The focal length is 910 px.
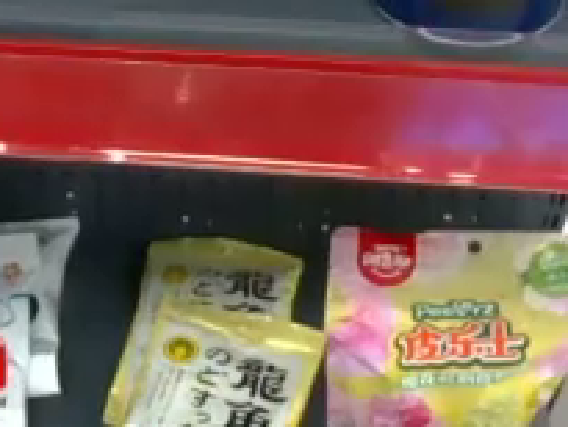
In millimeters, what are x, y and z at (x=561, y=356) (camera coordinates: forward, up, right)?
(612, -96, 179)

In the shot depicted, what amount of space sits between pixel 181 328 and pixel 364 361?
172 millimetres

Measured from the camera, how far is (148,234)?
2.656 ft

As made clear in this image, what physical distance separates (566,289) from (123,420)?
329 mm

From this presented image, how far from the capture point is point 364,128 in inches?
12.45

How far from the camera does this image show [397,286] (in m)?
0.575

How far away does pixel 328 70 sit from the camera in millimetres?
309

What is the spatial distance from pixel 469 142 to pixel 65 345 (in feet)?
1.642

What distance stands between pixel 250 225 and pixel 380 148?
48.6cm

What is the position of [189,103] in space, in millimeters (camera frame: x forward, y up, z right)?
(313, 36, -33)

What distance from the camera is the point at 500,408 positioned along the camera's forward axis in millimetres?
646

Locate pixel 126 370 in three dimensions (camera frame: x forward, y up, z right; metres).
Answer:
(0.710, -0.126, -0.128)

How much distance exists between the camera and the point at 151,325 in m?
0.727

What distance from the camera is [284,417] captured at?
0.684m

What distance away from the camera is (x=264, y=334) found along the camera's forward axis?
71.9 cm

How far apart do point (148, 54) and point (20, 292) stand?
44.3 cm

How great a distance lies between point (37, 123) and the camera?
1.038ft

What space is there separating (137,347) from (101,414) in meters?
0.061
